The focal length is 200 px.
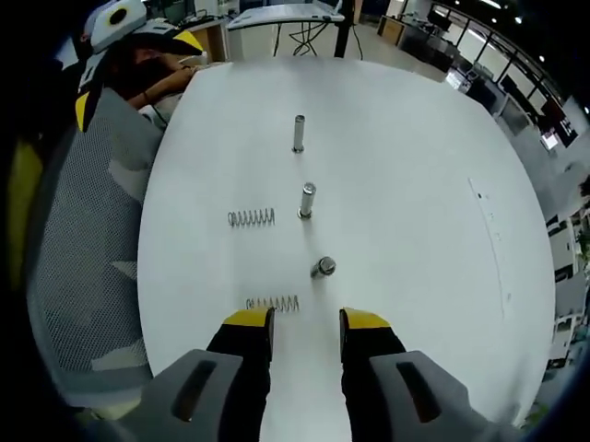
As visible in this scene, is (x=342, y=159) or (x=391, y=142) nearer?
(x=342, y=159)

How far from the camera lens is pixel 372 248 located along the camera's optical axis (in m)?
0.215

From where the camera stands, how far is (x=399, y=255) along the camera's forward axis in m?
0.214

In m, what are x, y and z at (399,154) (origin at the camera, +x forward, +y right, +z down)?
(0.272, 0.154, -0.113)

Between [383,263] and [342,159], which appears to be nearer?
[383,263]

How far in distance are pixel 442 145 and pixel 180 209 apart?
1.555 ft

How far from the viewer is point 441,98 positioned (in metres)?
0.395

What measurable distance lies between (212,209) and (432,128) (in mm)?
444

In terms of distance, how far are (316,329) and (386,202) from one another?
176 mm

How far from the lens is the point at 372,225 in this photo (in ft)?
0.739

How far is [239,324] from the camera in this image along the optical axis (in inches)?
3.38

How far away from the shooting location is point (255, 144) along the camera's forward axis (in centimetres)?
25.8

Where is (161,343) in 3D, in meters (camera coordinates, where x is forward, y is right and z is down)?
(0.154, -0.170, 0.144)

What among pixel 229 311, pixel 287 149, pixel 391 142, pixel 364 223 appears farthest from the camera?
pixel 391 142

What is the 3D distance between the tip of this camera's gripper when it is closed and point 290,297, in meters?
0.069

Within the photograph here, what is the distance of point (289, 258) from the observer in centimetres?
20.5

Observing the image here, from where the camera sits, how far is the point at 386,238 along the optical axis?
0.220m

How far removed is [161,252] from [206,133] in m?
0.195

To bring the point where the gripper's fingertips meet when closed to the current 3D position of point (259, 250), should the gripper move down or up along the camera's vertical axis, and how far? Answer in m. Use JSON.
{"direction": "up", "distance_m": 0.034}

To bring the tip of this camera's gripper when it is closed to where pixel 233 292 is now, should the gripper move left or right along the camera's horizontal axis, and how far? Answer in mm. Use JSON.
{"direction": "left", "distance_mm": 77}

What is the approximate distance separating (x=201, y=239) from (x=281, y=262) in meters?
0.098

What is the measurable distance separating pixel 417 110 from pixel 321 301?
439mm

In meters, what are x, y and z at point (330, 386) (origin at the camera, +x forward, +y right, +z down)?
(0.156, 0.029, 0.176)

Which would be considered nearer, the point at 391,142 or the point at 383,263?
the point at 383,263

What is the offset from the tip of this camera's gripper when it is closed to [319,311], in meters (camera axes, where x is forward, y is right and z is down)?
(0.062, 0.013, 0.028)

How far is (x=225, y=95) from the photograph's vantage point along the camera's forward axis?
11.98 inches

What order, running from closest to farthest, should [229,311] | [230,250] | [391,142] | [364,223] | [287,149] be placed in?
[229,311] < [230,250] < [364,223] < [287,149] < [391,142]
